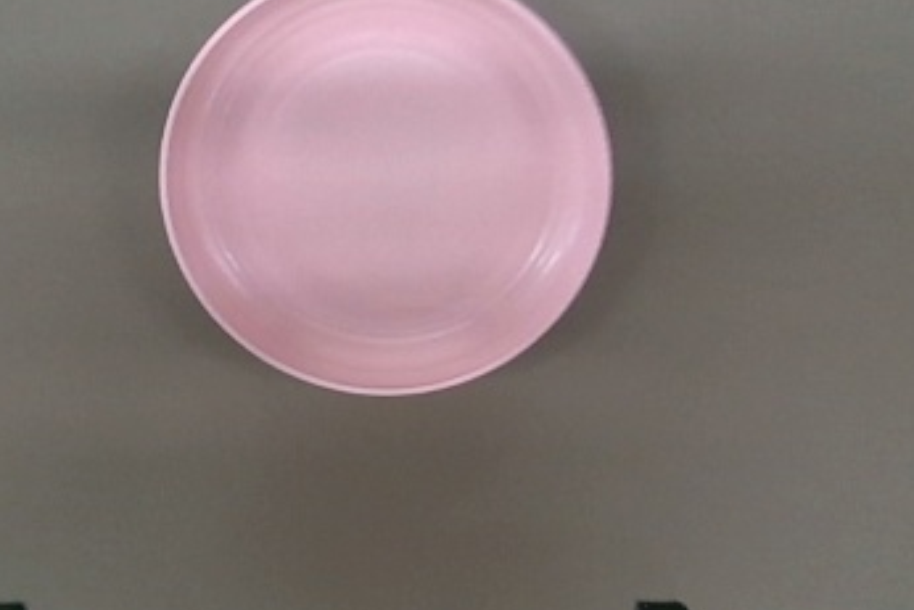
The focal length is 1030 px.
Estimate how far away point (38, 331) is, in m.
0.500
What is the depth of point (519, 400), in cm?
50.8
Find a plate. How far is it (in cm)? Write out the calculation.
Position in the image: (384, 175)
Edges: (159, 178), (611, 178)
Size in pixels = 611 - 159 = 452 px
Actual size ~ 20.0 cm
Distance = focal length * actual size / size in pixels = 1030 * 20.0 / 452 = 45.6 cm
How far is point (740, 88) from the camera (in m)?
0.460
